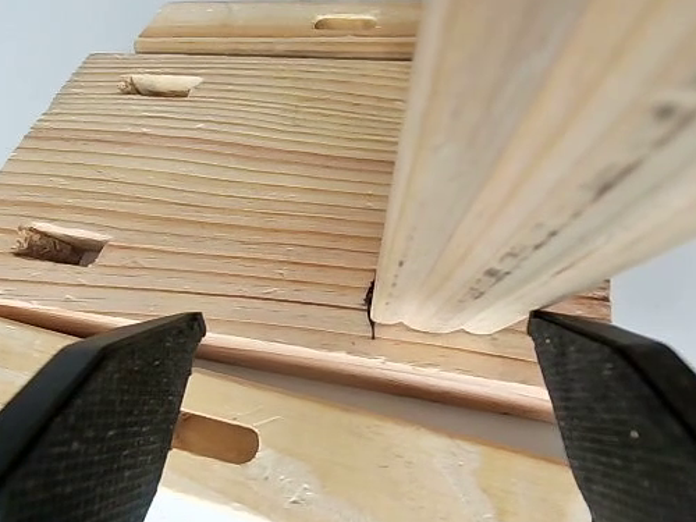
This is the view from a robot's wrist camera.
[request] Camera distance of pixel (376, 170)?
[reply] 15.8 cm
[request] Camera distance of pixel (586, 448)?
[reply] 7.1 cm
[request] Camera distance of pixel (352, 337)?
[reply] 12.4 cm
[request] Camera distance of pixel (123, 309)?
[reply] 13.8 cm
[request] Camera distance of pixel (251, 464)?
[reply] 11.2 cm
